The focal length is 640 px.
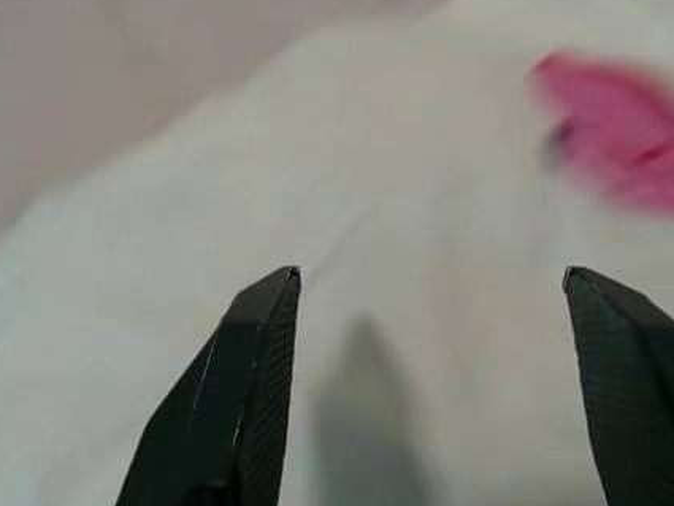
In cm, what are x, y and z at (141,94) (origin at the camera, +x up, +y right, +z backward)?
(10.6, -12.9, -43.2)

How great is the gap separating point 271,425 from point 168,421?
16 mm

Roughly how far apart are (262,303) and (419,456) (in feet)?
0.358

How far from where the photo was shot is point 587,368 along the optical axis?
10.3cm

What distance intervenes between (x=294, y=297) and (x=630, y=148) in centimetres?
13.7

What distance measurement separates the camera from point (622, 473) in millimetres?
87

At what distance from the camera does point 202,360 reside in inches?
3.19

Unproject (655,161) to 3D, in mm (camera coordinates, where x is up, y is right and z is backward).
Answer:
(28, 99, -192)

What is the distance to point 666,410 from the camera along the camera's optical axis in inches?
2.90

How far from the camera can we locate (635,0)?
23.0 cm

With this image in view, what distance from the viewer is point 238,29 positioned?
431 mm

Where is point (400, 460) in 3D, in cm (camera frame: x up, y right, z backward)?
(-5.9, 1.8, -18.6)

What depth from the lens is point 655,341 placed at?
0.264 ft

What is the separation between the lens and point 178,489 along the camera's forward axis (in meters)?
0.067

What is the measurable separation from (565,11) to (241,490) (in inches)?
8.97

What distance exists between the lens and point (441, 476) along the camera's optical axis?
7.03 inches
